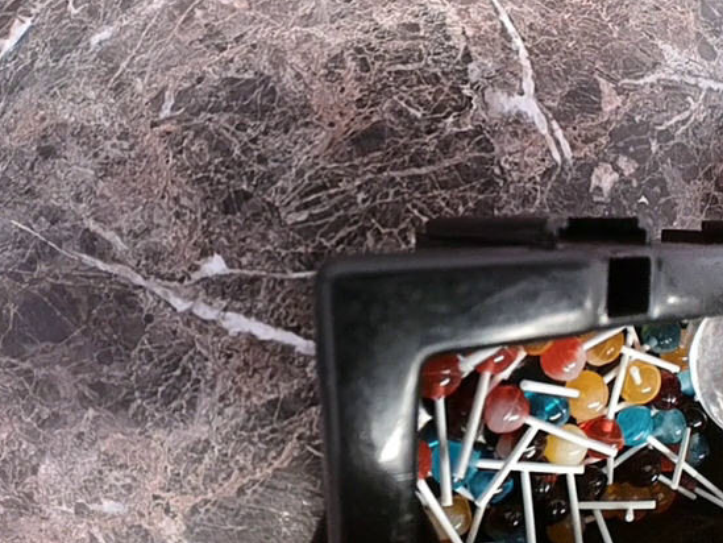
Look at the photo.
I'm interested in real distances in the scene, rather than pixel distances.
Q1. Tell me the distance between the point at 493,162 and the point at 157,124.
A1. 113 mm

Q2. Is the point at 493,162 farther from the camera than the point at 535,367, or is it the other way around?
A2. The point at 493,162

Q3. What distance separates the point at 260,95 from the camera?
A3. 136 mm

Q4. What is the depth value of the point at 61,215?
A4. 128 mm

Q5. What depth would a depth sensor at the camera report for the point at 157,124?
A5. 132 mm

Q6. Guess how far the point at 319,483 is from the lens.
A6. 144 mm

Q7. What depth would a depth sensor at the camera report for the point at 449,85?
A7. 145 mm

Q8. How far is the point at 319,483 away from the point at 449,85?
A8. 144 mm

